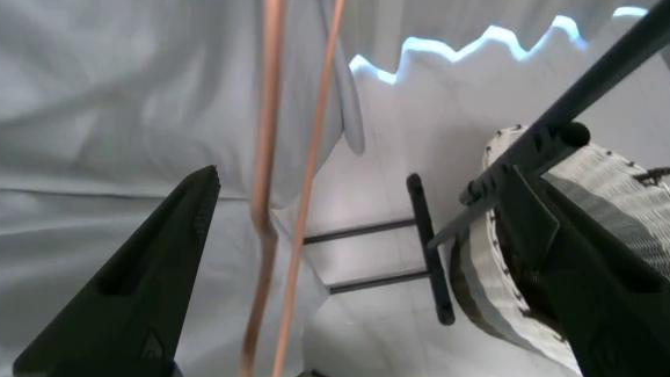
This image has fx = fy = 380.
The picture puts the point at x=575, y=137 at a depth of 12.7 inches.
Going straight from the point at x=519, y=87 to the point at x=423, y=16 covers 15.0 inches.
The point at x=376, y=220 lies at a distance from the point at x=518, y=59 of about 27.6 inches.
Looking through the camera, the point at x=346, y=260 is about 40.9 inches away.
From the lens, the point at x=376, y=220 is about 41.9 inches away.
